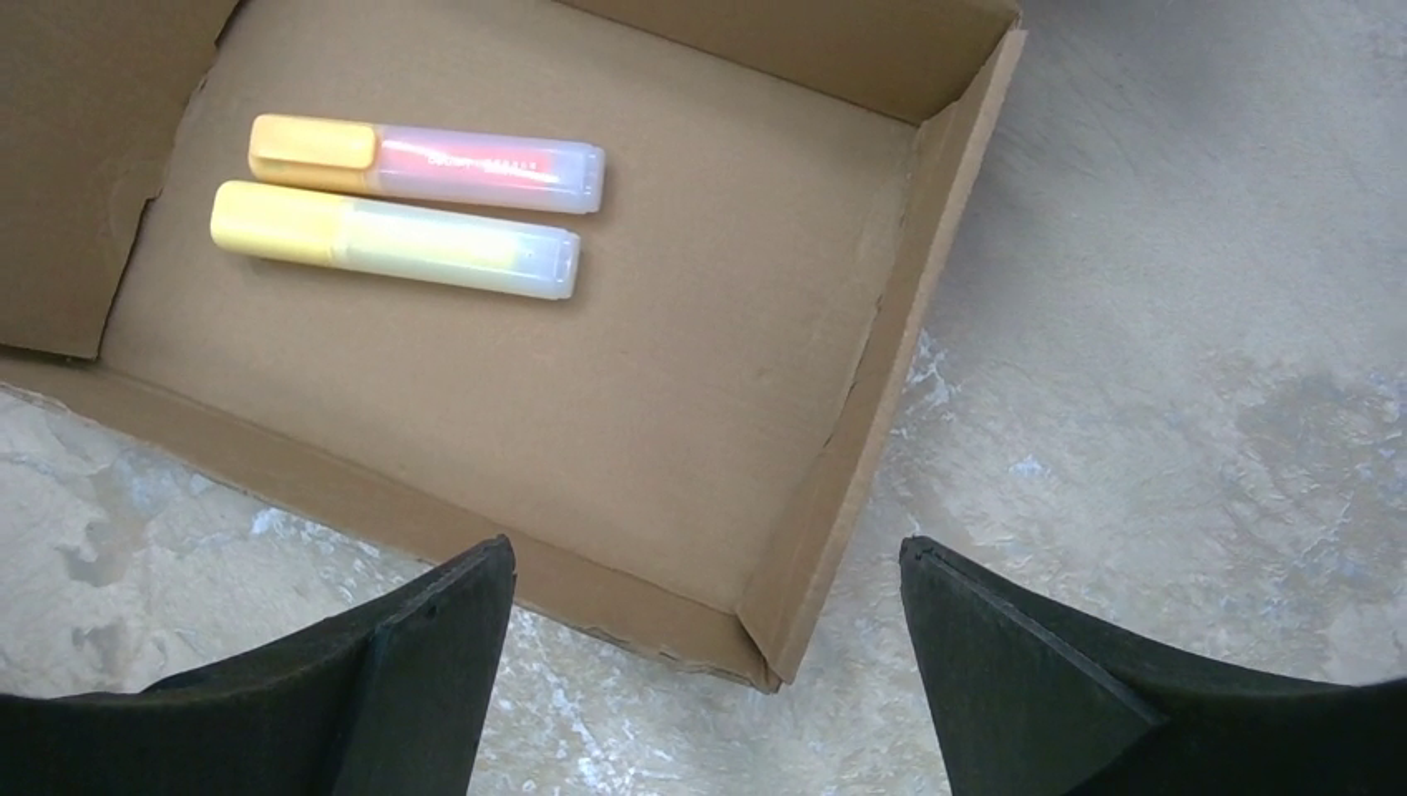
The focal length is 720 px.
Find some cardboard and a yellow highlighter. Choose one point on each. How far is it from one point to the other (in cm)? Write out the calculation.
Cardboard: at (642, 427), depth ≈ 24.0 cm
Yellow highlighter: at (276, 223), depth ≈ 22.9 cm
Difference in the image plane ≈ 13.4 cm
Depth difference = 24.0 - 22.9 = 1.1 cm
Distance = √(difference in the image plane² + depth difference²) = √(13.4² + 1.1²) = 13.4 cm
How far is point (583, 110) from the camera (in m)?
0.251
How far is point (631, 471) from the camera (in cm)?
23.8
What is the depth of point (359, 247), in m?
0.231
